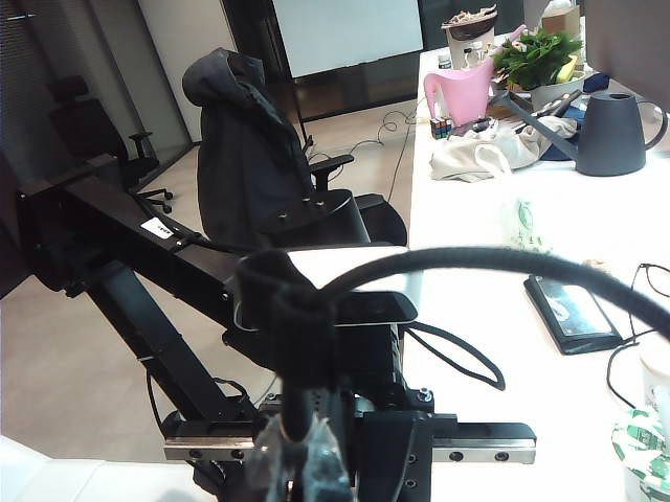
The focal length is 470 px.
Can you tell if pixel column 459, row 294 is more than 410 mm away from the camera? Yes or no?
Yes.
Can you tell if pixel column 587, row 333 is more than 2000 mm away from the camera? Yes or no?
No.
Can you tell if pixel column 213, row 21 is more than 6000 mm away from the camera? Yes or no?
No.
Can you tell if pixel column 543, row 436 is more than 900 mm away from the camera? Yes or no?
No.
